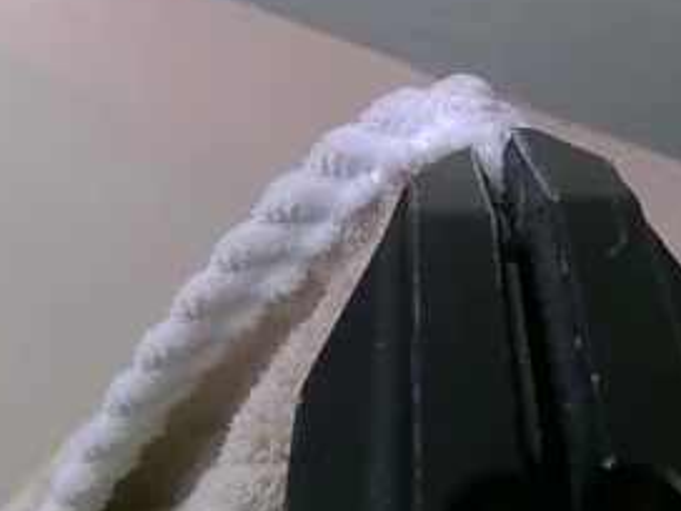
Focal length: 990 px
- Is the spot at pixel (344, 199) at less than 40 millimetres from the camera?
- No.
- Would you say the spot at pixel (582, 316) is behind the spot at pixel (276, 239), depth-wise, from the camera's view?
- No.
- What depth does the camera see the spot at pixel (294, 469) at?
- Approx. 67 millimetres.
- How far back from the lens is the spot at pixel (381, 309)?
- Approx. 73 millimetres.
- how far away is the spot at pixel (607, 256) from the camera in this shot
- Approx. 73 millimetres.
